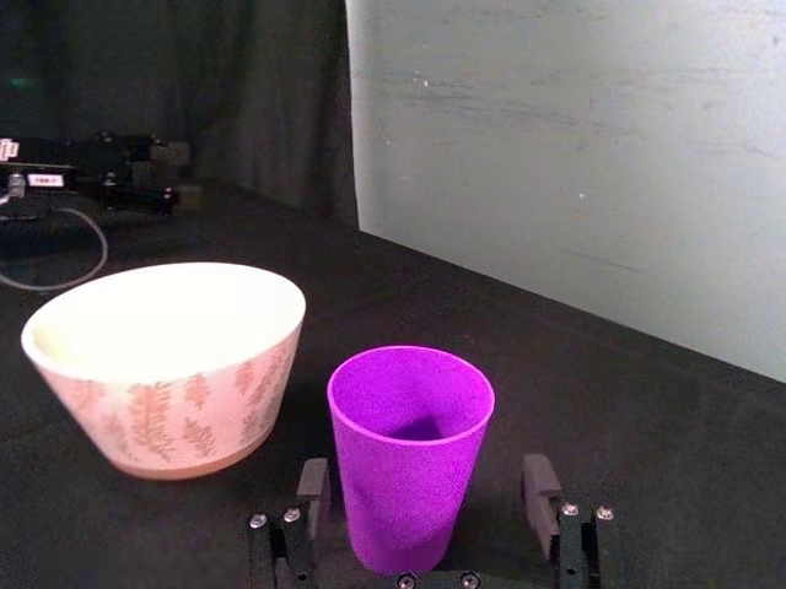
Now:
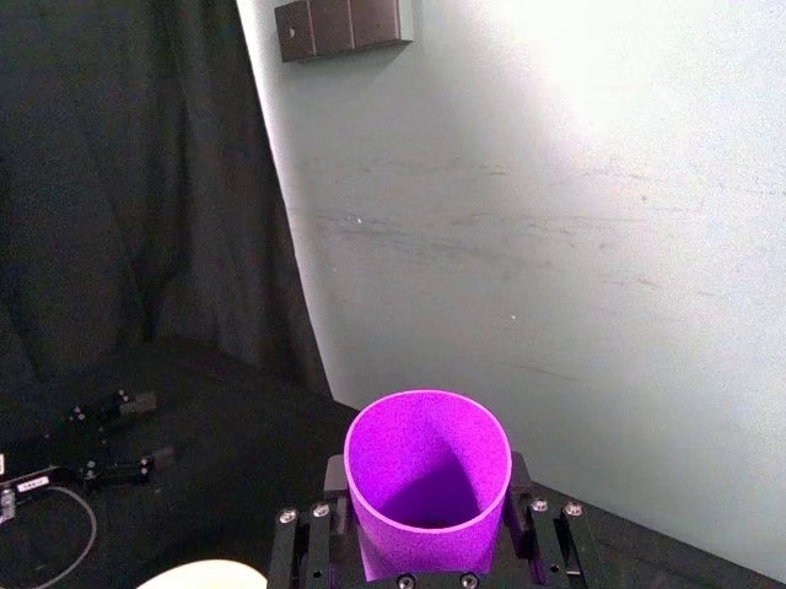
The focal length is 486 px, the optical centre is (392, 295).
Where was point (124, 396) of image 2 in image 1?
[156, 140]
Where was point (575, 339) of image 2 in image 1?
[649, 222]
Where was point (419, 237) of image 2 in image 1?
[490, 101]
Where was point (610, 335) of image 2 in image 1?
[693, 217]
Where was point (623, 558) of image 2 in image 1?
[701, 380]
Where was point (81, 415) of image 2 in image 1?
[108, 138]
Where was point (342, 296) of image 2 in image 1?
[391, 173]
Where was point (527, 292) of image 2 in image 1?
[603, 165]
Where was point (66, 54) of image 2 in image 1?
out of view
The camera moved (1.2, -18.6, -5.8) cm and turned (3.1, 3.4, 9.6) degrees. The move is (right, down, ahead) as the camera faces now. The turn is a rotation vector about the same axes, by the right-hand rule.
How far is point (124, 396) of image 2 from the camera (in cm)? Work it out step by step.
Match in image 1: (156, 140)
Lens distortion: small
Without the rotation = (156, 140) rotated by (-3.1, -3.4, -9.6) degrees = (102, 208)
Shift in y = 208 - 396 = -188 px
Pixels from centre = 208 - 295 = -87 px
Depth = (focal length * move down - pixels from centre * move ahead) / shift = (486 * (-18.6) - (-87) * (-5.8)) / (-188) = (-9039.6 - 504.6) / (-188) = -9544.2 / (-188) = 50.8 cm
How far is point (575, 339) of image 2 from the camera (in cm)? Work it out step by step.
Match in image 1: (649, 222)
Lens distortion: small
Without the rotation = (649, 222) rotated by (-3.1, -3.4, -9.6) degrees = (598, 212)
Shift in y = 212 - 339 = -127 px
Pixels from centre = 212 - 295 = -83 px
Depth = (focal length * move down - pixels from centre * move ahead) / shift = (486 * (-18.6) - (-83) * (-5.8)) / (-127) = (-9039.6 - 481.4) / (-127) = -9521 / (-127) = 75.0 cm
